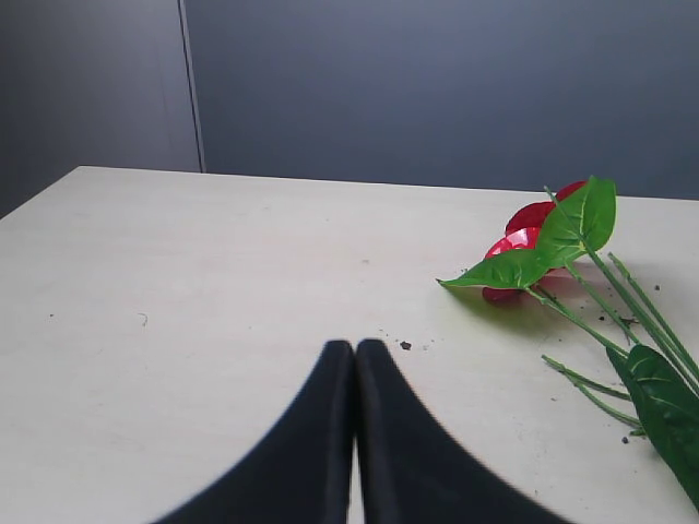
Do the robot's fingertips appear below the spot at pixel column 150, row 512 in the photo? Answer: no
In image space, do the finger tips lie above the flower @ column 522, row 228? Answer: no
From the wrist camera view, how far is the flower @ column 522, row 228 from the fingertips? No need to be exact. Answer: around 15 in
